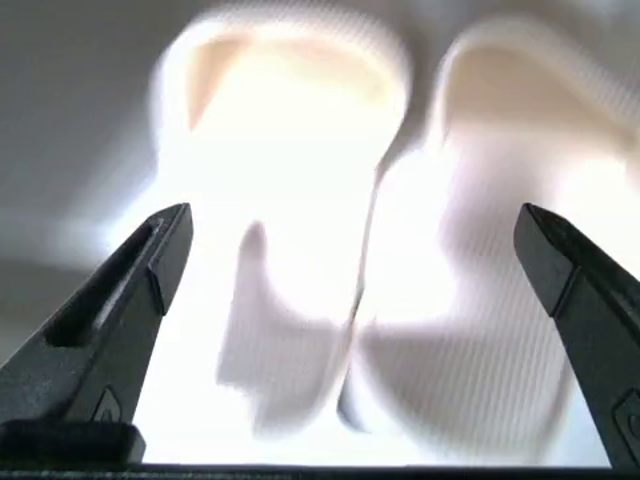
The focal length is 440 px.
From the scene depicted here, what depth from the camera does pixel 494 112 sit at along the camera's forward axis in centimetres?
18.8

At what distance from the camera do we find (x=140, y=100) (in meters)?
0.209

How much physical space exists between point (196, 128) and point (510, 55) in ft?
0.450

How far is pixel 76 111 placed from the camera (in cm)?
20.7

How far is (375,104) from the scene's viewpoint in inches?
7.50

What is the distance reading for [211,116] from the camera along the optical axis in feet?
0.646

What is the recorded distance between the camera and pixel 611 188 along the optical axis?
188 mm

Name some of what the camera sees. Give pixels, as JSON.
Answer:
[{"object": "white slippers", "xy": [290, 160]}]

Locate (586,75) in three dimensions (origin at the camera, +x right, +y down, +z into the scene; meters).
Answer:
(0.110, -0.068, 0.179)

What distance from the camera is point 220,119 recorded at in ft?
0.644

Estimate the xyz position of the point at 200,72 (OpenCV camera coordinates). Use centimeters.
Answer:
(-5.1, -7.2, 18.9)

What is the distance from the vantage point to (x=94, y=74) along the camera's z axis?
0.207 m
